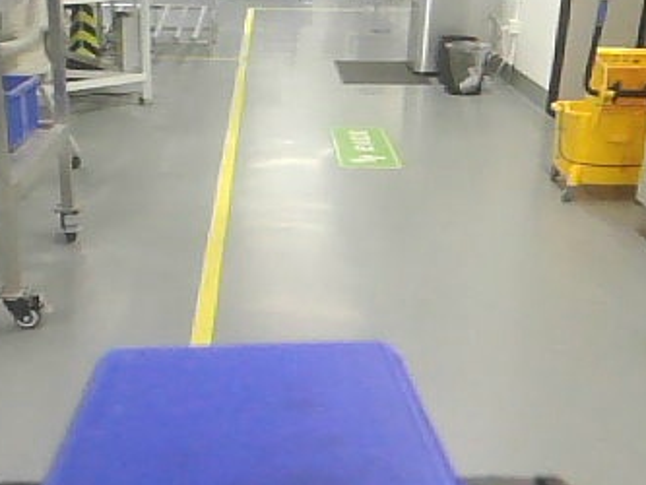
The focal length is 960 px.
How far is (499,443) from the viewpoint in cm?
202.5

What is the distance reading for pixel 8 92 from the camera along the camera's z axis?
108.92 inches

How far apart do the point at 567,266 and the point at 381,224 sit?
2.092ft

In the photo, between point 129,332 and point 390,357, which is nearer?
point 390,357

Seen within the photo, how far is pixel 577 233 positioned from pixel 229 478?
10.934ft

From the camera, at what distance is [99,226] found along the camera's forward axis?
3.19 m

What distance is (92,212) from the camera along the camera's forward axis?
3.32 m

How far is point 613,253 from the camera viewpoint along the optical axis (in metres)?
3.14

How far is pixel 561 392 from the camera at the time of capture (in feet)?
7.38

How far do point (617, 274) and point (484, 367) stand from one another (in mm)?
812

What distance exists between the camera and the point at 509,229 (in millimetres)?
3305

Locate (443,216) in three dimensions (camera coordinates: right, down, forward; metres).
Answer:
(0.420, -0.090, 3.435)

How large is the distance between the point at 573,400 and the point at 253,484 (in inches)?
88.06

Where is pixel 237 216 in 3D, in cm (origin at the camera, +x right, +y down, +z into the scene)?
(-29.5, -9.1, 335.3)

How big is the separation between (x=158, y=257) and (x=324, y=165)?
4.043 feet

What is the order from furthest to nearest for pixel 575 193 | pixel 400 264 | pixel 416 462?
pixel 575 193 → pixel 400 264 → pixel 416 462

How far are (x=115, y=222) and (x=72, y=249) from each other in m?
0.28

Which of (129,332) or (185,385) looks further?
(129,332)

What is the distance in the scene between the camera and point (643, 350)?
248.4 cm

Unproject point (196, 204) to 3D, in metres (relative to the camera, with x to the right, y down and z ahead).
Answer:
(-0.451, -0.136, 3.454)

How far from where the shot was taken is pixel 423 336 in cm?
249.7

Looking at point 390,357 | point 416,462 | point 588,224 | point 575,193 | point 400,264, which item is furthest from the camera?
point 575,193
